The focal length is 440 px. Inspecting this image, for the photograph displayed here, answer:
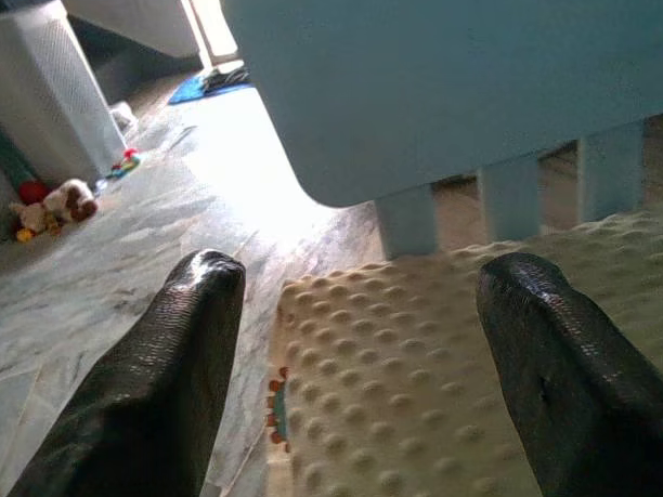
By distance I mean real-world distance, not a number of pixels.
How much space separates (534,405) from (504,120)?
0.914 feet

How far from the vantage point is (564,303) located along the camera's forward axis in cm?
7.3

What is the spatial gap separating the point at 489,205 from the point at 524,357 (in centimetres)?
28.9

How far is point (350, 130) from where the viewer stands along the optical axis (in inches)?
11.61

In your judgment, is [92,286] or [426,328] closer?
[426,328]

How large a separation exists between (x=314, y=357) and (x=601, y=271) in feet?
0.614

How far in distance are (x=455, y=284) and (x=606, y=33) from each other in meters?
0.198

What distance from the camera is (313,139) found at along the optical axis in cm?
29.3

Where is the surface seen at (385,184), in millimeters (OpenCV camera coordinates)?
(39, -45, 318)

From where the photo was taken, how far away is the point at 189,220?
4.048 ft

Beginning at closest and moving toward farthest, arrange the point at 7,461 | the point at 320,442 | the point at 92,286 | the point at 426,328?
the point at 320,442 < the point at 426,328 < the point at 7,461 < the point at 92,286

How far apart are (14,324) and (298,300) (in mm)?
1033

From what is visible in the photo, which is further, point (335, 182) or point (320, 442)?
point (335, 182)

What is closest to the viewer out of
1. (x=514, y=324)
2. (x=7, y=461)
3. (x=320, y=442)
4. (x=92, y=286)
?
(x=514, y=324)

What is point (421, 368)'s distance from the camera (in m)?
0.240

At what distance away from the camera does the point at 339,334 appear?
27.8cm

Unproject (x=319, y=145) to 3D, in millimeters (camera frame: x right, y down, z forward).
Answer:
(-8, -68, 296)

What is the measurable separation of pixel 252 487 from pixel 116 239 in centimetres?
84.1

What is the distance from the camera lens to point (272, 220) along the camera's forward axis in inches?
45.10

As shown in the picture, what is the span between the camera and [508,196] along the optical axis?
34.3 cm

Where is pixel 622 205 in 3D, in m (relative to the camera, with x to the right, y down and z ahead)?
(0.238, -0.035, 0.359)

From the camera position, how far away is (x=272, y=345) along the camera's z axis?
0.297 meters

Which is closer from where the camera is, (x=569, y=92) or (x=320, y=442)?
(x=320, y=442)
